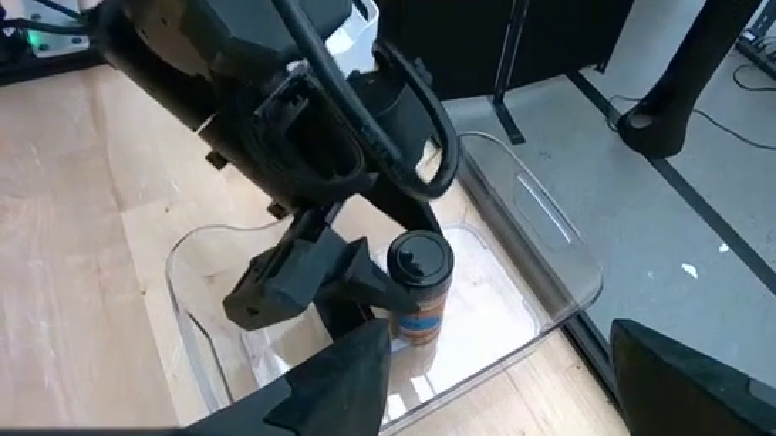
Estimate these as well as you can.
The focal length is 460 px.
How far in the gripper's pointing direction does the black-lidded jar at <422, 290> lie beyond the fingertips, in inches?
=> Around 6.8 in to go.
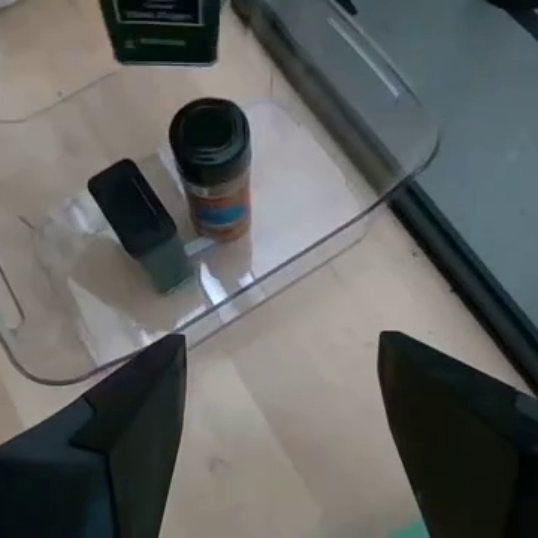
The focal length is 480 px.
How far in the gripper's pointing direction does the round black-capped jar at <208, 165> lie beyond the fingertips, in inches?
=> Around 6.4 in to go.
